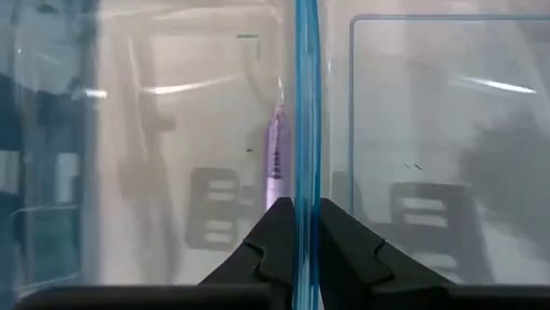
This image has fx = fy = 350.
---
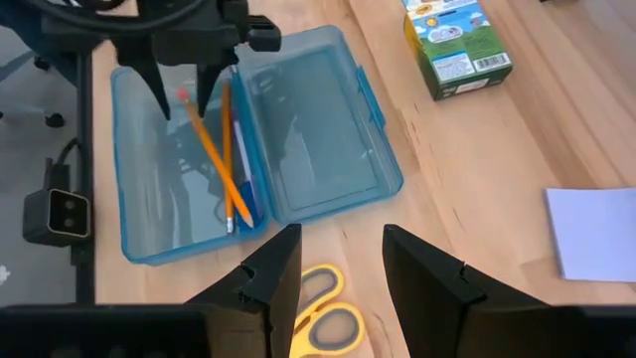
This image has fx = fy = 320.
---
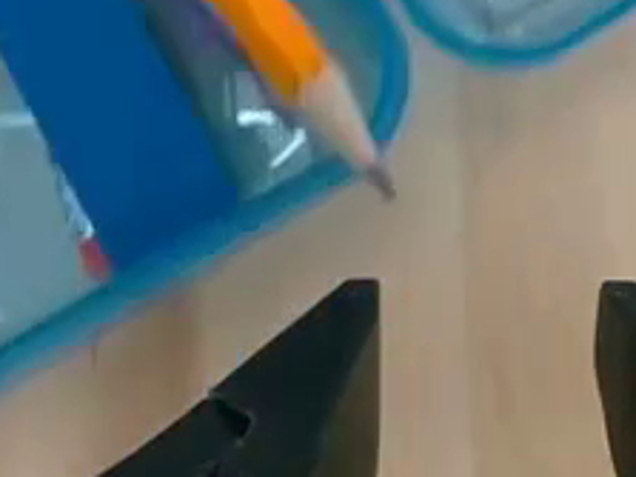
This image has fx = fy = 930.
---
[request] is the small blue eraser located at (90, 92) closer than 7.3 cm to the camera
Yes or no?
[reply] No
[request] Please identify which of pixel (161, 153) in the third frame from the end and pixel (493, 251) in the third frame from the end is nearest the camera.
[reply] Pixel (493, 251) in the third frame from the end
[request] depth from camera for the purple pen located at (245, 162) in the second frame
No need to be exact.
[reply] 33 cm
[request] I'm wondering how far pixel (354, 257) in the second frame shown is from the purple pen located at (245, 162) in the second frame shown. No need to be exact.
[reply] 14 cm
